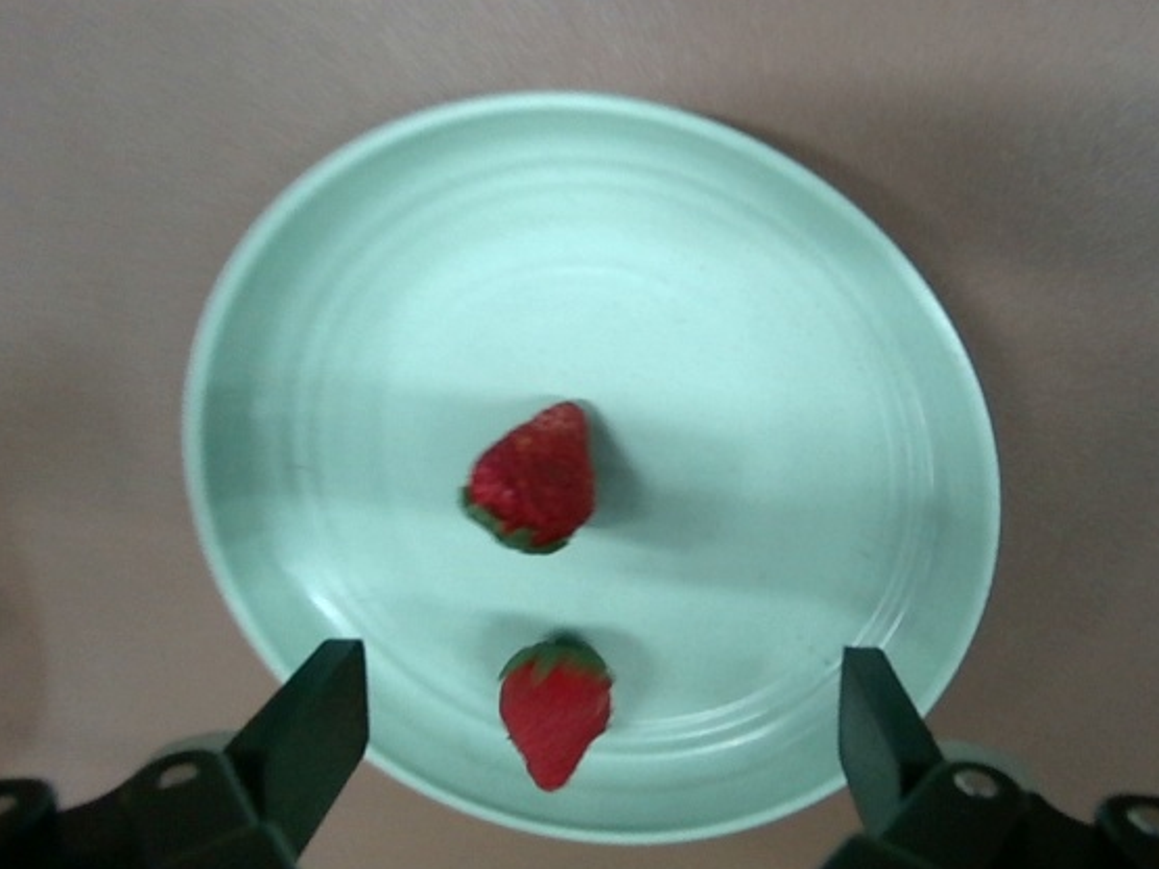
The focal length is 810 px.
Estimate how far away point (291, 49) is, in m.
0.194
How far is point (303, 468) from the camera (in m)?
0.219
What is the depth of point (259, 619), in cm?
22.0
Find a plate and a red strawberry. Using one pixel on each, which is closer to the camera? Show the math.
Plate: at (498, 257), depth: about 19.7 cm
Red strawberry: at (554, 682), depth: about 22.2 cm
Compare the depths: 19.7 < 22.2
Closer: plate
